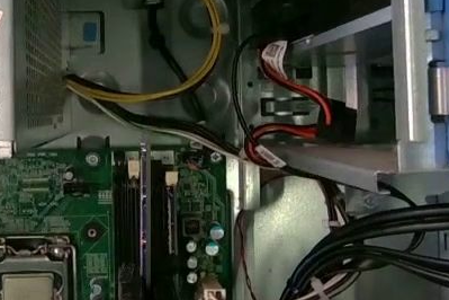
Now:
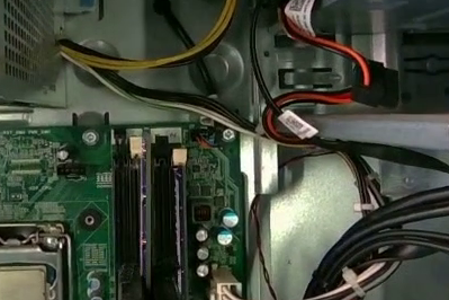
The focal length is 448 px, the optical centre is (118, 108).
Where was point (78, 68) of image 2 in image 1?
[82, 98]
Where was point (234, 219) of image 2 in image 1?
[220, 232]
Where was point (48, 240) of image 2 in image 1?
[56, 251]
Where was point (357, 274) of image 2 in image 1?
[323, 283]
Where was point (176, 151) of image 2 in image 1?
[168, 174]
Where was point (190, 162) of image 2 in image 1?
[181, 181]
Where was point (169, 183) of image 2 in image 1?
[162, 200]
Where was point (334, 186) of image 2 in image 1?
[311, 202]
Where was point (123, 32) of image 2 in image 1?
[122, 64]
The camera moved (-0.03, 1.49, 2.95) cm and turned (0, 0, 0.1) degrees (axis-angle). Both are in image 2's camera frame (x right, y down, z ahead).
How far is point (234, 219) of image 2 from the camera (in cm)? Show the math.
In image 1: (220, 232)
Lens distortion: small
Without the rotation = (220, 232) rotated by (0, 0, -0.1) degrees = (220, 232)
Shift in x = 220 - 234 = -14 px
Pixels from centre = 220 - 118 = 102 px
Depth = (focal length × move right - pixels from centre × move ahead) / shift = (448 × (-0.03) - 102 × 2.95) / (-14) = (-13.44 - 300.9) / (-14) = -314.34 / (-14) = 22.5 cm
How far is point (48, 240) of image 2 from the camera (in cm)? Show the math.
In image 1: (56, 251)
Lens distortion: small
Without the rotation = (56, 251) rotated by (0, 0, -0.1) degrees = (56, 251)
Shift in y = 251 - 240 = 11 px
Pixels from centre = 251 - 108 = 143 px
Depth = (focal length × move down - pixels from centre × move ahead) / shift = (448 × 1.49 - 143 × 2.95) / 11 = (667.52 - 421.85) / 11 = 245.67 / 11 = 22.3 cm
